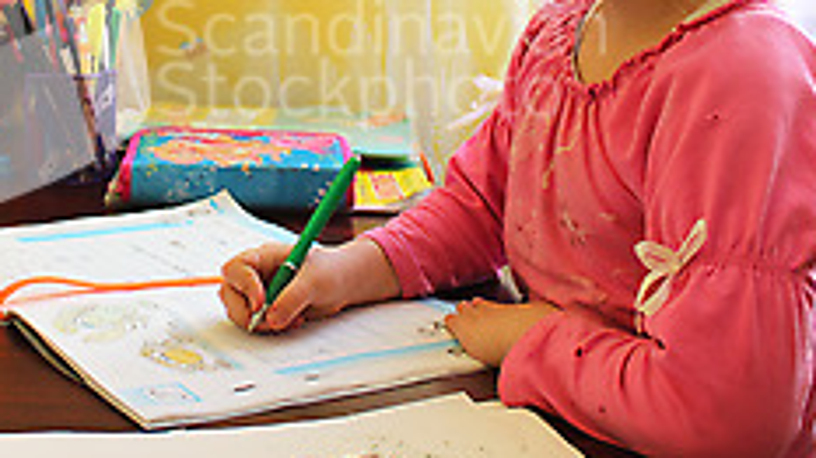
1. How far is the pencil case at (229, 166) from where the picture was taken?
5.2 feet
2. The spot at pixel (544, 389) vs the spot at pixel (467, 249): is the first one farther from the camera? Yes or no?
No
3. From where this photo was taken, how far away is the green pen in hand at (306, 239)?
4.0 feet
